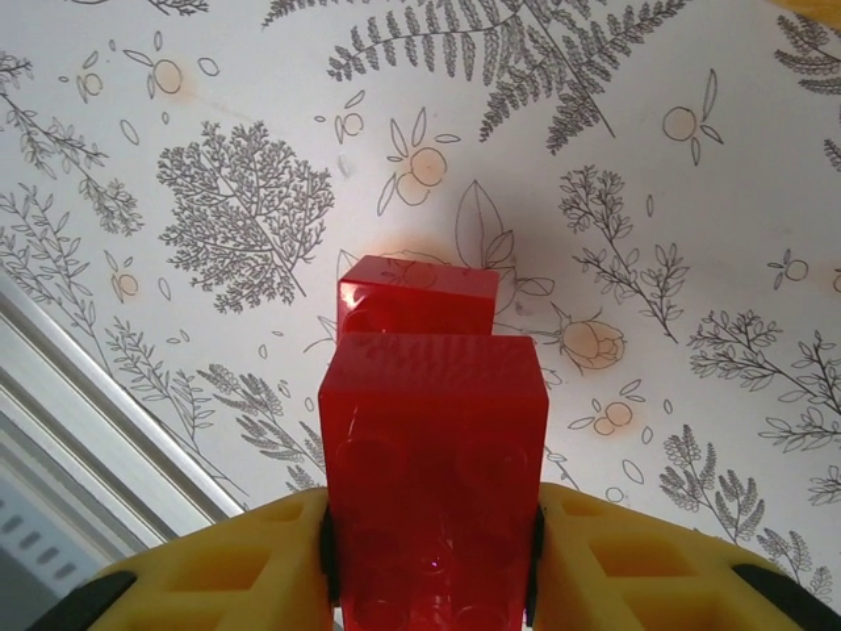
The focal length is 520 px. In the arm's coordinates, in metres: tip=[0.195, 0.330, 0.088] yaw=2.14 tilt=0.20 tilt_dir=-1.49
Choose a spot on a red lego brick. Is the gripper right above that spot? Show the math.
Red lego brick: pixel (434, 420)
Going straight down, the gripper lands at: (430, 510)
Error right in the image ≈ 0.002 m
Error up in the image ≈ 0.026 m
Image right, in the arm's axes = (cos(yaw), sin(yaw)) = (cos(2.14), sin(2.14)) = (-0.539, 0.842)
Image up, in the arm's axes = (-sin(yaw), cos(yaw)) = (-0.842, -0.539)
Move = error right × image right + error up × image up = 0.002 × (-0.539, 0.842) + 0.026 × (-0.842, -0.539) = (-0.023, -0.012) m
New position = tip + move = (0.195, 0.330) + (-0.023, -0.012) = (0.172, 0.318) m
Length of the move = √((-0.023)² + (-0.012)²) = 0.026 m
Lined up (within 0.02 m)? 0.026 ≥ 0.02, so no
